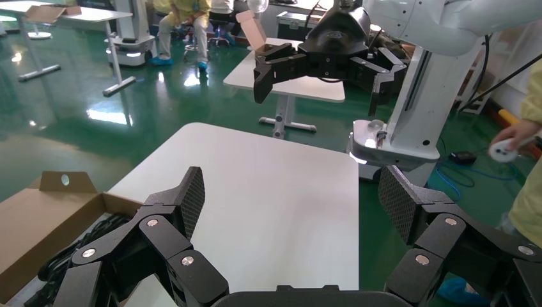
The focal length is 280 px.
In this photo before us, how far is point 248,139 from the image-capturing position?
36.61 inches

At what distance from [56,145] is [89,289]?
2683 mm

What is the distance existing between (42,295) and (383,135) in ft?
6.645

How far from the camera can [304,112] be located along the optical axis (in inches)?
123.03

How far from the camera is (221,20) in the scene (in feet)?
15.583

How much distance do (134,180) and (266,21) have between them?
12.552 feet

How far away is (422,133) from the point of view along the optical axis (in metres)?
1.828

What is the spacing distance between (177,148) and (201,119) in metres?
1.959

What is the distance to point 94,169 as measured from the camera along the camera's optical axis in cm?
199.2

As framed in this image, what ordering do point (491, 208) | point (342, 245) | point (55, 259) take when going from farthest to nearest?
point (491, 208) → point (342, 245) → point (55, 259)

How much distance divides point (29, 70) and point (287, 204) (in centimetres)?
431.0

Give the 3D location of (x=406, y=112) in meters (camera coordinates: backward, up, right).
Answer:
(-1.794, 0.285, 0.871)

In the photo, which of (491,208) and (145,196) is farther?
(491,208)

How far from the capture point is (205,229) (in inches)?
23.41

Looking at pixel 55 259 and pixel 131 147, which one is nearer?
pixel 55 259

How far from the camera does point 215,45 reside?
516.7 centimetres

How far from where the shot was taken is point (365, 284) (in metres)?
1.475

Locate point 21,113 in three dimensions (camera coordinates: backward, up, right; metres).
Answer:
(-2.546, 0.401, -2.312)

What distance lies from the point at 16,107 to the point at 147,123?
1281 mm

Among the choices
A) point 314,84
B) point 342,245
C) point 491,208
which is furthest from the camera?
point 491,208

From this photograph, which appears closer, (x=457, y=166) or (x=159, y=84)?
(x=457, y=166)

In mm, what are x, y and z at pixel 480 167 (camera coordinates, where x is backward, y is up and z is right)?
(-2516, -94, 1912)

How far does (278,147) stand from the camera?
89.9 centimetres
